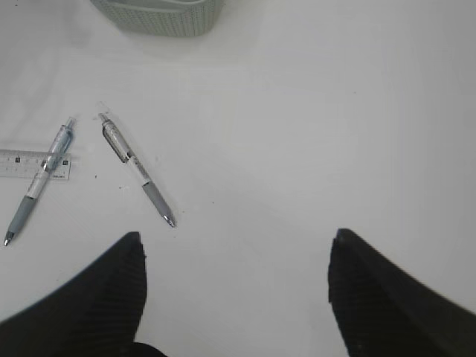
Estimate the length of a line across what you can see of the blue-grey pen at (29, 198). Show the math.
Real size ≈ 15.0 cm
Edge pixels: (4, 245), (74, 120)
Size in the image = √((74 - 4)² + (245 - 120)²) = 143 px
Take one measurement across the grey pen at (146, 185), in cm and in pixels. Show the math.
Real size ≈ 15.1 cm
Edge pixels: (99, 114), (174, 227)
Size in the image = √((174 - 99)² + (227 - 114)²) = 136 px
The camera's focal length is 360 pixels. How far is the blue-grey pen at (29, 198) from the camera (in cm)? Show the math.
Depth = focal length · real size / size in the image = 360 · 15.0 / 143 = 37.8 cm
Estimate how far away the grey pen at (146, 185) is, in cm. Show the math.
Depth = focal length · real size / size in the image = 360 · 15.1 / 136 = 40.0 cm
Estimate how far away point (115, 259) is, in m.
0.097
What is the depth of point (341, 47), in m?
0.430
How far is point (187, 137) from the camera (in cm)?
41.2
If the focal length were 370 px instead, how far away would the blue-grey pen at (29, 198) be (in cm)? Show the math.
Depth = focal length · real size / size in the image = 370 · 15.0 / 143 = 38.8 cm
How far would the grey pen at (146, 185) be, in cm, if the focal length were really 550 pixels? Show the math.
Depth = focal length · real size / size in the image = 550 · 15.1 / 136 = 61.1 cm
